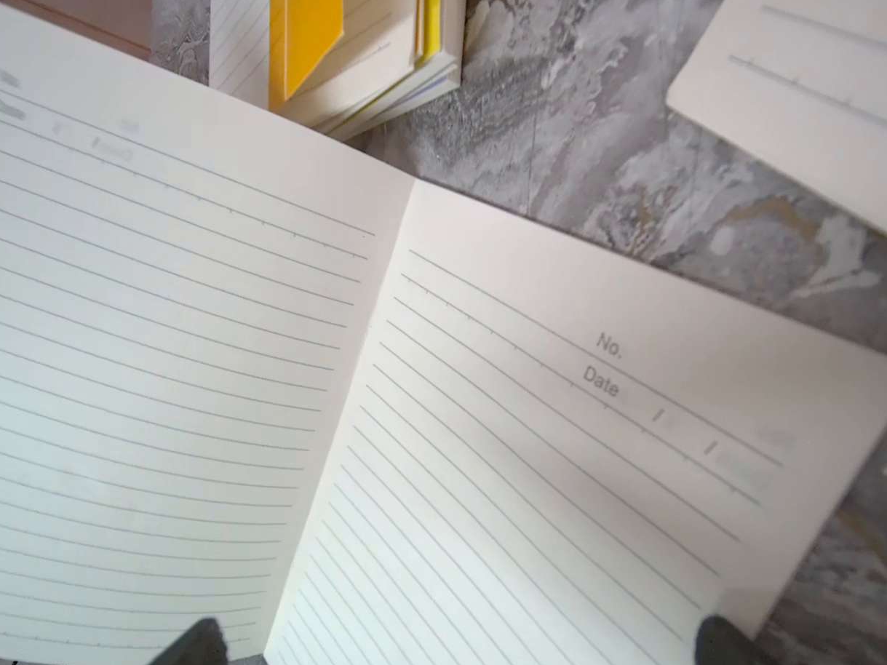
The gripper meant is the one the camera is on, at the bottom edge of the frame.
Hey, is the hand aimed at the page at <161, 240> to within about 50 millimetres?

No

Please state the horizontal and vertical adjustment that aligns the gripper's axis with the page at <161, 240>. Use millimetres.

left by 96, then up by 54

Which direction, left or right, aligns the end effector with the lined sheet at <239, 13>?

left

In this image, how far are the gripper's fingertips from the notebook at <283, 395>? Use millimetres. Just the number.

117

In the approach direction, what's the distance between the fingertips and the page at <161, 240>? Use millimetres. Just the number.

89

